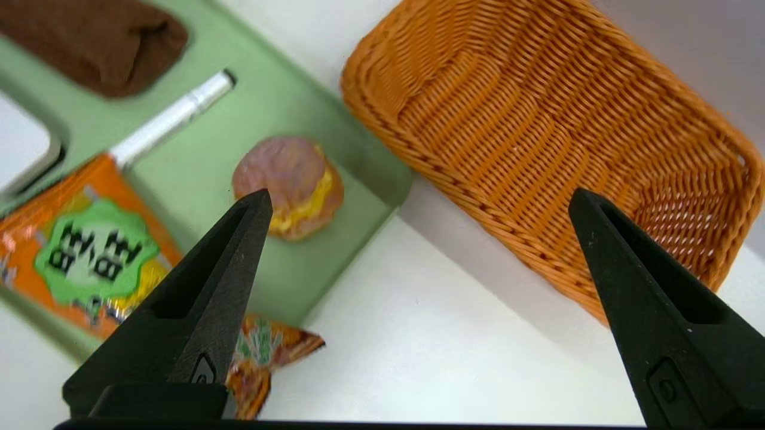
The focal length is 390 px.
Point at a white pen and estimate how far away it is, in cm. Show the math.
Pixel: (198, 100)
Edges: (115, 160), (232, 75)
Span in pixels = sqrt((232 - 115)^2 + (160 - 75)^2) = 145 px
Real span ≈ 10.8 cm
Depth = focal length * real span / span in pixels = 390 * 10.8 / 145 = 29.0 cm
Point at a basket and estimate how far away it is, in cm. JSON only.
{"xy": [505, 90], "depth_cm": 35.7}
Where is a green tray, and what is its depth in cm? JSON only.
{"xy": [277, 103], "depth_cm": 32.5}
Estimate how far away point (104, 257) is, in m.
0.23
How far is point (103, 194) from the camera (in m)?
0.26
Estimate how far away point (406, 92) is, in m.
0.33
